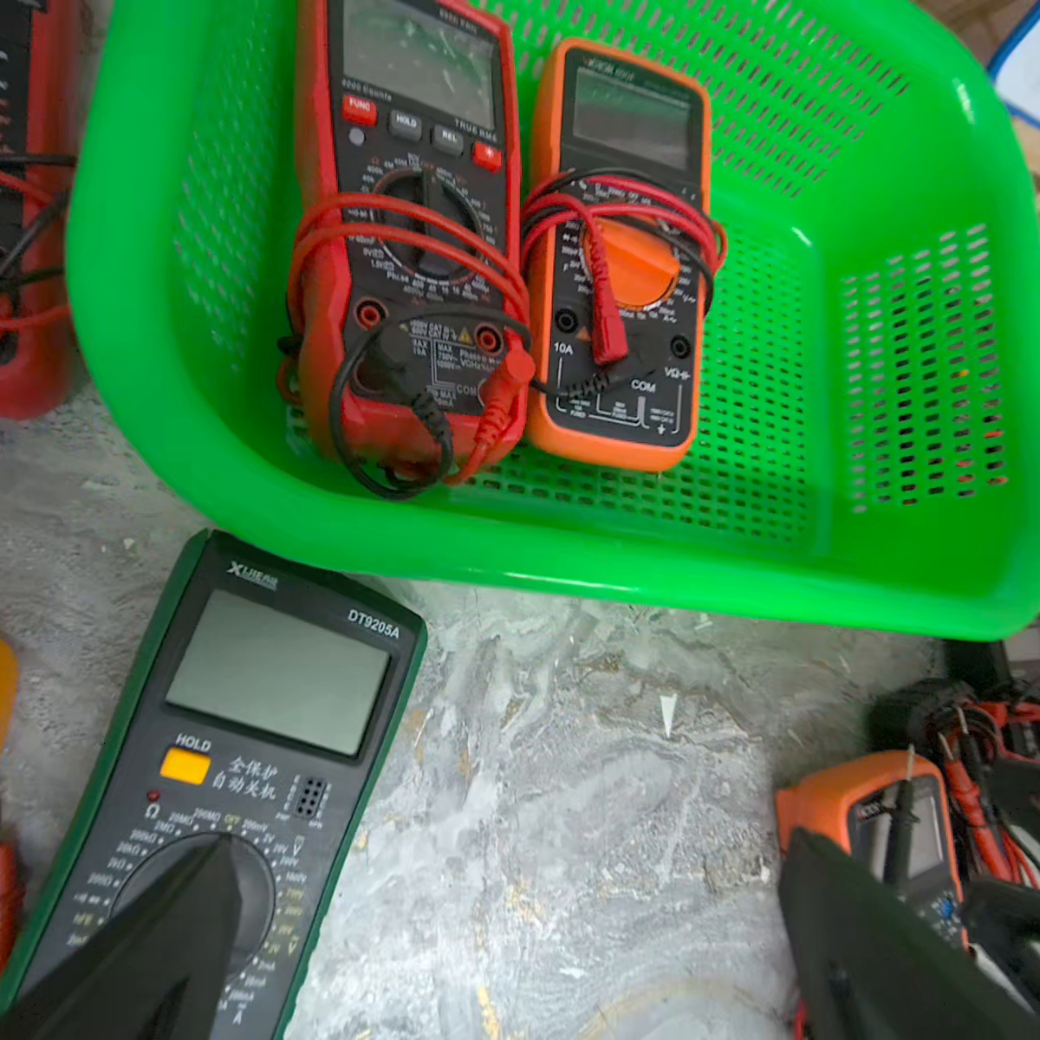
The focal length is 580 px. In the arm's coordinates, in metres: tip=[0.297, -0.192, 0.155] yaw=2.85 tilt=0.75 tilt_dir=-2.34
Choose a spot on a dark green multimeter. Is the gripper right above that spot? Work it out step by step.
Dark green multimeter: at (250, 719)
Going straight down, the gripper lands at: (375, 749)
Gap right in the picture: about -0.040 m
Gap up in the picture: about 0.011 m
Picture right, in the arm's axes = (cos(yaw), sin(yaw)) = (cos(2.85), sin(2.85)) = (-0.958, 0.287)
Picture up, in the arm's axes = (-sin(yaw), cos(yaw)) = (-0.287, -0.958)
Move = gap right * picture right + gap up * picture up = -0.040 * (-0.958, 0.287) + 0.011 * (-0.287, -0.958) = (0.035, -0.022) m
New position = tip + move = (0.297, -0.192) + (0.035, -0.022) = (0.332, -0.214) m
Length of the move = sqrt(0.035^2 + (-0.022)^2) = 0.041 m
Lined up (within 0.02 m)? 0.041 >= 0.02, so no
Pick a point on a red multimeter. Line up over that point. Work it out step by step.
Red multimeter: at (413, 270)
Going straight down, the gripper lands at: (375, 749)
Gap right in the picture: about -0.001 m
Gap up in the picture: about 0.143 m
Picture right, in the arm's axes = (cos(yaw), sin(yaw)) = (cos(2.85), sin(2.85)) = (-0.958, 0.287)
Picture up, in the arm's axes = (-sin(yaw), cos(yaw)) = (-0.287, -0.958)
Move = gap right * picture right + gap up * picture up = -0.001 * (-0.958, 0.287) + 0.143 * (-0.287, -0.958) = (-0.040, -0.137) m
New position = tip + move = (0.297, -0.192) + (-0.040, -0.137) = (0.257, -0.329) m
Length of the move = sqrt((-0.040)^2 + (-0.137)^2) = 0.143 m
Already lined up (within 0.02 m)? 0.143 >= 0.02, so no
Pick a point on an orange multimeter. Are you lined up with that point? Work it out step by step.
Orange multimeter: at (620, 270)
Going straight down, the gripper lands at: (375, 749)
Gap right in the picture: about 0.087 m
Gap up in the picture: about 0.173 m
Picture right, in the arm's axes = (cos(yaw), sin(yaw)) = (cos(2.85), sin(2.85)) = (-0.958, 0.287)
Picture up, in the arm's axes = (-sin(yaw), cos(yaw)) = (-0.287, -0.958)
Move = gap right * picture right + gap up * picture up = 0.087 * (-0.958, 0.287) + 0.173 * (-0.287, -0.958) = (-0.133, -0.141) m
New position = tip + move = (0.297, -0.192) + (-0.133, -0.141) = (0.164, -0.333) m
Length of the move = sqrt((-0.133)^2 + (-0.141)^2) = 0.194 m
Lined up (within 0.02 m)? 0.194 >= 0.02, so no
